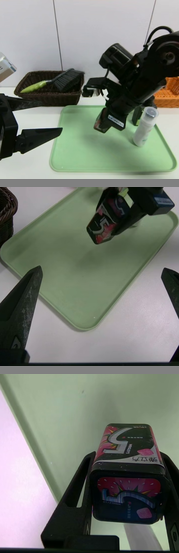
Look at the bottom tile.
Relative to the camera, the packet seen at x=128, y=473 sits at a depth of 9.2 cm.
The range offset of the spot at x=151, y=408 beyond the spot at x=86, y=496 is 11.2 cm.
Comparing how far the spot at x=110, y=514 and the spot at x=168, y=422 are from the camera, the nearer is the spot at x=110, y=514.
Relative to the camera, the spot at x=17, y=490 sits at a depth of 24.4 cm.
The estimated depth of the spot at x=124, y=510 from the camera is 10.4 cm.
